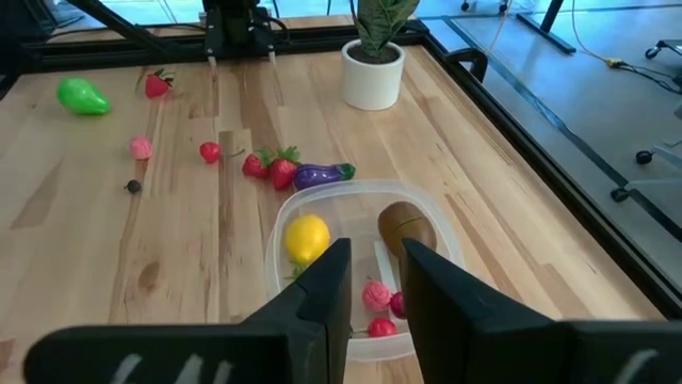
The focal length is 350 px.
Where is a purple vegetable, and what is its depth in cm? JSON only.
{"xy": [323, 174], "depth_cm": 40.9}
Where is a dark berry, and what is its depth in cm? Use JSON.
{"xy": [134, 187], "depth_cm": 40.2}
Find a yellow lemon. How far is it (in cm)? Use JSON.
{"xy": [306, 237], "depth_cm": 33.3}
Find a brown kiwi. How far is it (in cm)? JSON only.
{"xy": [406, 226], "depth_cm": 33.2}
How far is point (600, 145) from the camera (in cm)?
214.9
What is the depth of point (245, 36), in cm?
63.1
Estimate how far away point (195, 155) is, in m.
0.457
